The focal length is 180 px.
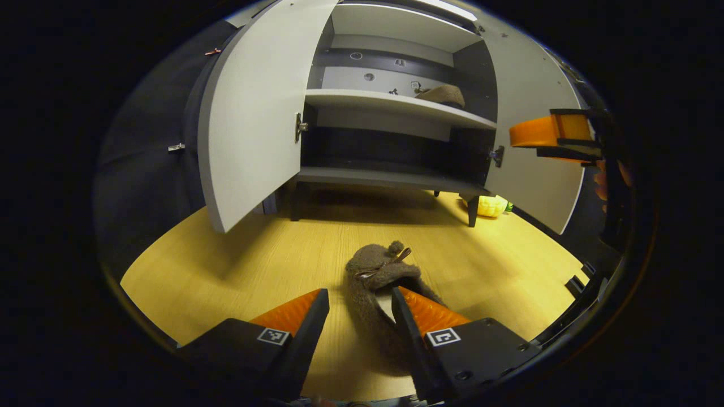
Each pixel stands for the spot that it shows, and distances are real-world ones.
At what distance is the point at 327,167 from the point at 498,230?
541 millimetres

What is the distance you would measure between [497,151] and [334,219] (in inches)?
17.61

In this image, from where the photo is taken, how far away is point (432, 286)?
250 millimetres

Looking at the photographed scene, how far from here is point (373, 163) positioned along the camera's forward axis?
1.745 ft

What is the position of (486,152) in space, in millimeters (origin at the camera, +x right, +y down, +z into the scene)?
(334, -160, 377)

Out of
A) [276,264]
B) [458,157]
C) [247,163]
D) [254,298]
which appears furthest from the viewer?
[458,157]

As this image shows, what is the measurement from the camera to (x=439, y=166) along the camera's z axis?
618 millimetres

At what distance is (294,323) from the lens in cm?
8.4

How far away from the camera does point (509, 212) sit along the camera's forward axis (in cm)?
56.8

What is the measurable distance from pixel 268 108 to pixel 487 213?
0.643 metres

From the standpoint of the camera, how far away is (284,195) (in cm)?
50.2

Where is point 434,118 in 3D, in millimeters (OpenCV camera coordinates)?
(222, -298, 459)

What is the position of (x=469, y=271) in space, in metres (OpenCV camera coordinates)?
(0.207, 0.143, 0.281)

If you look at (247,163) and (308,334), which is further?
(247,163)

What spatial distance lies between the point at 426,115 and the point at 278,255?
52.7 cm

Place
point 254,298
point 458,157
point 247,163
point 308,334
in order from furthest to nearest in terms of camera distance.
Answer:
point 458,157
point 254,298
point 247,163
point 308,334

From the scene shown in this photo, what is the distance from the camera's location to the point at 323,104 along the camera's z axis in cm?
42.1

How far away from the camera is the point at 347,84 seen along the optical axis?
502mm

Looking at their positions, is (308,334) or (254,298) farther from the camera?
(254,298)

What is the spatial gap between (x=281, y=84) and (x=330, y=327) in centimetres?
37.4

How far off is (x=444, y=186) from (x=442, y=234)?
5.25 inches

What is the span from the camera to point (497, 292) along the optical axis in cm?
21.9

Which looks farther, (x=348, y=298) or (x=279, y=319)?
(x=348, y=298)
